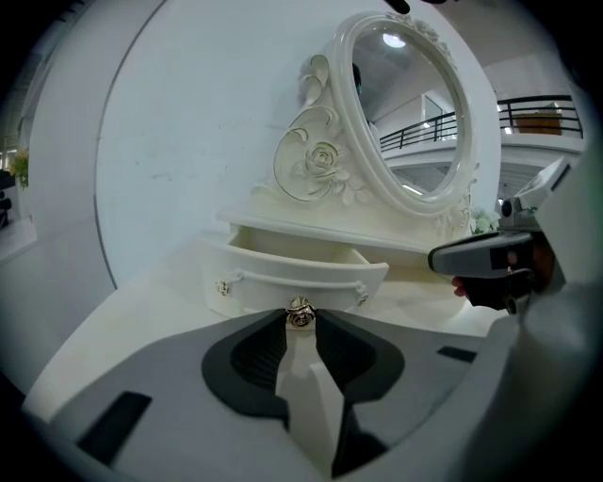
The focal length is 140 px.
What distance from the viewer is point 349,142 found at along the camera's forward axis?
0.756 ft

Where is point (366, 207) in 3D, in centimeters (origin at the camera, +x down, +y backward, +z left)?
(-7.2, -28.7, -14.0)

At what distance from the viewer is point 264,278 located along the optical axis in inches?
4.21

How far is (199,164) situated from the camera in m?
0.26

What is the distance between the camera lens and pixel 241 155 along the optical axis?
0.26 metres

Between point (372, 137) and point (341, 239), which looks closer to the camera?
point (341, 239)

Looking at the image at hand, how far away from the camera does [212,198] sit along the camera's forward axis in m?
0.28

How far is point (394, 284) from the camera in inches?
10.09

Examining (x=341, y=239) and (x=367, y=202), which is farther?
(x=367, y=202)

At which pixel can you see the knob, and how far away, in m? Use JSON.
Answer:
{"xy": [301, 317], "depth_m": 0.098}

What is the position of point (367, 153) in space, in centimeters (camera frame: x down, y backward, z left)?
(-16.7, -23.3, -12.6)

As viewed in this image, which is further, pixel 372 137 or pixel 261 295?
pixel 372 137

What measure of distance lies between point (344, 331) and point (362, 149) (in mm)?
291

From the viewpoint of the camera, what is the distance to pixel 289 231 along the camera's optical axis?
0.474 feet

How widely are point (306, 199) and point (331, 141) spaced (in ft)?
0.39

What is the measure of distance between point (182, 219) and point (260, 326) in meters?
0.36

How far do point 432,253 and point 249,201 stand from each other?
28.8cm

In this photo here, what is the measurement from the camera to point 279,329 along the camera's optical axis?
0.09 m
